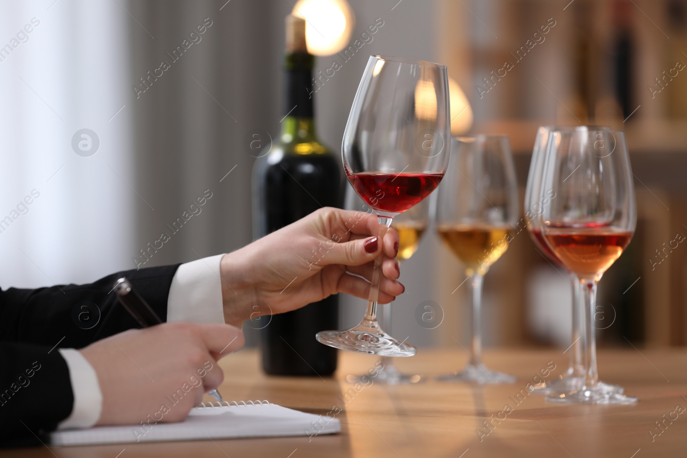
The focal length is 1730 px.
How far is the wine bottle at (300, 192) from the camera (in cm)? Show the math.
Opposite edges: (298, 18), (296, 376)
Actual span ≈ 30.7 cm
Apparent span = √((298 - 296)² + (376 - 18)²) = 358 px
Depth = focal length · actual span / apparent span = 1730 · 30.7 / 358 = 148.4 cm
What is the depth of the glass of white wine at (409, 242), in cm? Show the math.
Opposite edges: (396, 215), (388, 384)
Actual span ≈ 14.8 cm
Apparent span = √((396 - 388)² + (384 - 215)²) = 169 px
Depth = focal length · actual span / apparent span = 1730 · 14.8 / 169 = 151.5 cm
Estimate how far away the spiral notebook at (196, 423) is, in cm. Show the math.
Opposite edges: (49, 434), (340, 421)
Actual span ≈ 19.7 cm
Apparent span = √((340 - 49)² + (434 - 421)²) = 291 px
Depth = focal length · actual span / apparent span = 1730 · 19.7 / 291 = 117.1 cm
